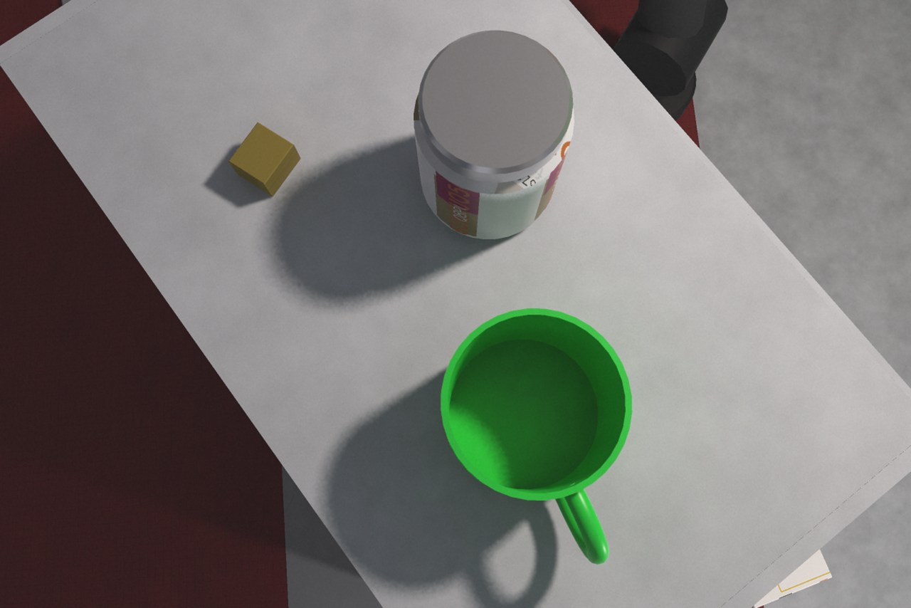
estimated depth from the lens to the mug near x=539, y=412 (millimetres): 429
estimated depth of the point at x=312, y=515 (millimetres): 892
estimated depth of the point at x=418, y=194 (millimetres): 458
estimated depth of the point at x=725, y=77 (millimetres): 1661
